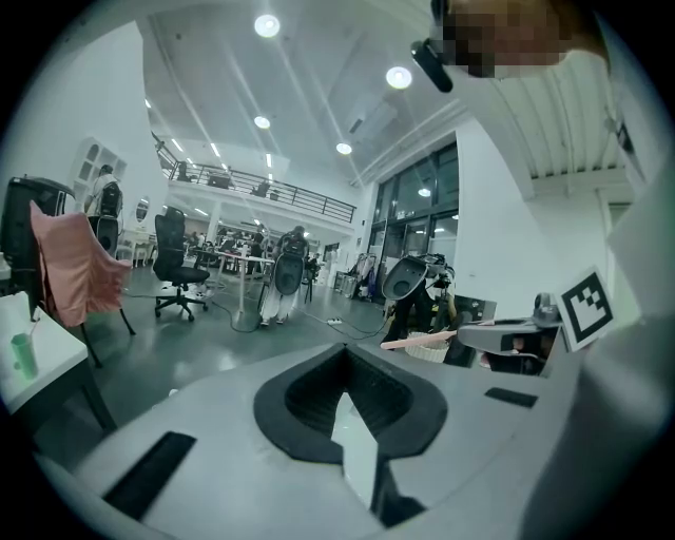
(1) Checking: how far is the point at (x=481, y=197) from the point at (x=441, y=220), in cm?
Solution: about 115.9cm
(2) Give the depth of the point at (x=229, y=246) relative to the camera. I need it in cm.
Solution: about 283.6cm
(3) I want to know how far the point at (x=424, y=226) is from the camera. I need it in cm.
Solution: about 362.5cm
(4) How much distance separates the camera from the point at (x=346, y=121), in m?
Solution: about 3.803m
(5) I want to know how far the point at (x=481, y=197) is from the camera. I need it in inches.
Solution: about 82.2in
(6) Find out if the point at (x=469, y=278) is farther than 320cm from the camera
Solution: no
